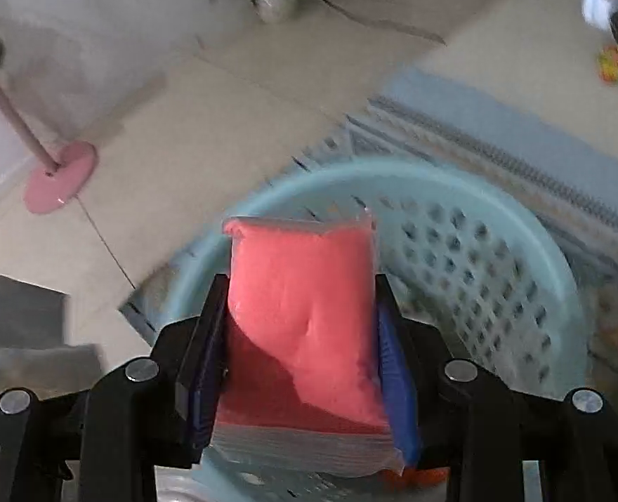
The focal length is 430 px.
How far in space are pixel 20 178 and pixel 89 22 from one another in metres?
0.722

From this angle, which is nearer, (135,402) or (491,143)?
(135,402)

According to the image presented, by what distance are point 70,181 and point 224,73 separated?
0.749 meters

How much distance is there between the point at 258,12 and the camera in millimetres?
1727

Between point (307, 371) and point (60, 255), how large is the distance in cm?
141.5

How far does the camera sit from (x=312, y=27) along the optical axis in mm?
1689

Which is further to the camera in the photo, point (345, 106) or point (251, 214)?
point (345, 106)

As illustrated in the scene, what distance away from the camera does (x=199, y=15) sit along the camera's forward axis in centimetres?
169.0

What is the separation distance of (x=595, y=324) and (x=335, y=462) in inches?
18.73

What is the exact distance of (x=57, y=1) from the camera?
124.6cm

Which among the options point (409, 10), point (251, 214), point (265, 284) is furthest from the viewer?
point (409, 10)

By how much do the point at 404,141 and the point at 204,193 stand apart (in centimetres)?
76.1

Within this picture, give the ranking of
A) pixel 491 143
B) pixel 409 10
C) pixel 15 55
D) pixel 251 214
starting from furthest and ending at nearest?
pixel 409 10 → pixel 15 55 → pixel 491 143 → pixel 251 214

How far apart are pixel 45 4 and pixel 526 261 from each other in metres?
1.756

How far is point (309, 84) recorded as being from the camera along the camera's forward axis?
145.6 cm

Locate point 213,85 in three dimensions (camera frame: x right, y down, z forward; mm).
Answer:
(-382, -647, 1590)

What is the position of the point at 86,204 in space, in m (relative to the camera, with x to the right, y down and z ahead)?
(-0.779, -0.141, 1.366)

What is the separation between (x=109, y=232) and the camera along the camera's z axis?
126.6cm

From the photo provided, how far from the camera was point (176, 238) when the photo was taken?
3.932ft

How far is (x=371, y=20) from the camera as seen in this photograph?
163.1 cm

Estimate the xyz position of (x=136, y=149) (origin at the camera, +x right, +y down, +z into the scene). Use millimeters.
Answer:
(-635, -360, 1469)

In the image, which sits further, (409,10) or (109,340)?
(409,10)

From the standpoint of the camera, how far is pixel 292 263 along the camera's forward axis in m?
0.108
